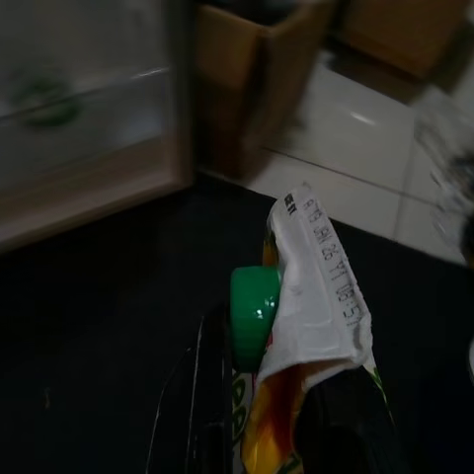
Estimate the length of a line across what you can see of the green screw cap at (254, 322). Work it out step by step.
Real size ≈ 2.5 cm
Edge pixels: (254, 266), (254, 372)
Size in the image = 372 - 266 = 106 px
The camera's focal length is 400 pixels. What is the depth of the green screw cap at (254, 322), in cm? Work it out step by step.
Depth = focal length × real size / size in the image = 400 × 2.5 / 106 = 9.4 cm
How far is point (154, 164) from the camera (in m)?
0.680
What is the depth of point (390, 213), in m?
0.834
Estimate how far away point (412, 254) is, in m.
0.793
